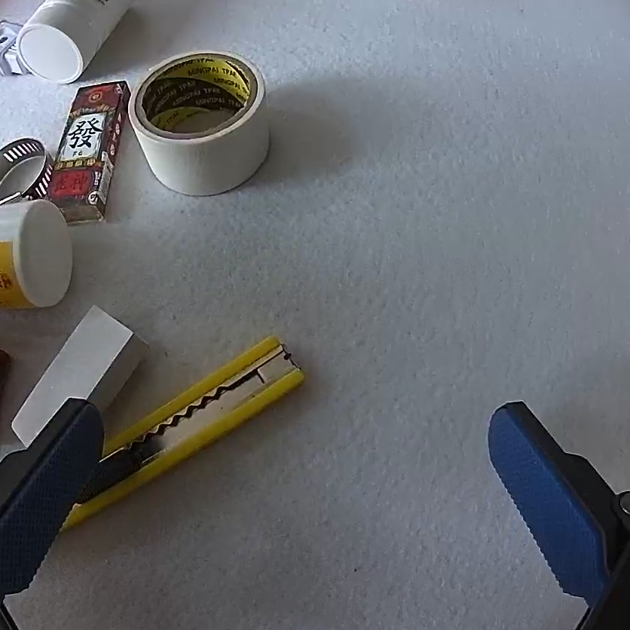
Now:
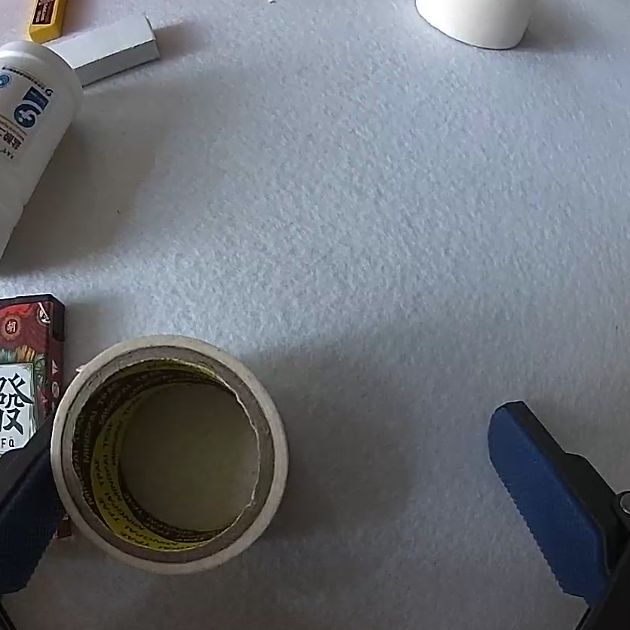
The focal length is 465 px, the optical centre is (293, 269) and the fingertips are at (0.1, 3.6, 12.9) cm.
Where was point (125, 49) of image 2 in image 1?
out of view
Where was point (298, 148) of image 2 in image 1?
[277, 8]
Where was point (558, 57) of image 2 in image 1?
out of view
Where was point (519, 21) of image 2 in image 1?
out of view
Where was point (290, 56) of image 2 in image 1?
out of view
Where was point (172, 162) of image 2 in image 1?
[199, 19]
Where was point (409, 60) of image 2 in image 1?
out of view
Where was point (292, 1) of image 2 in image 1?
out of view
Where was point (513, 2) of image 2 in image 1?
out of view
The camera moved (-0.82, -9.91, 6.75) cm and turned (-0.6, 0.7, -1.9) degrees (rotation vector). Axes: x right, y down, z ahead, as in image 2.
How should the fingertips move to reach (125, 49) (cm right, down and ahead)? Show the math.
Same point in image 1: out of view, so can't triangulate
Depth ~ 15.4 cm
Right of the camera ~ -6.4 cm
Down from the camera ~ -8.3 cm
Offset = (right, down, depth) - fingertips = (-6.4, -8.3, 15.4) - (0.1, 3.6, 12.9) = (-6.5, -11.9, 2.5) cm
Is that point where the fingertips would close? no
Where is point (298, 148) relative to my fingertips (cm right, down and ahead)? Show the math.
Same point in image 1: (277, 8)
Lens distortion: too large to triangulate
Depth ~ 14.6 cm
Right of the camera = (x - centre x) * depth / focal length = (298 - 293) * 14.6 / 465 = 0.2 cm
Down from the camera = (y - centre y) * depth / focal length = (148 - 269) * 14.6 / 465 = -3.8 cm
Offset = (right, down, depth) - fingertips = (0.2, -3.8, 14.6) - (0.1, 3.6, 12.9) = (0.1, -7.4, 1.7) cm
Is that point where the fingertips would close? no
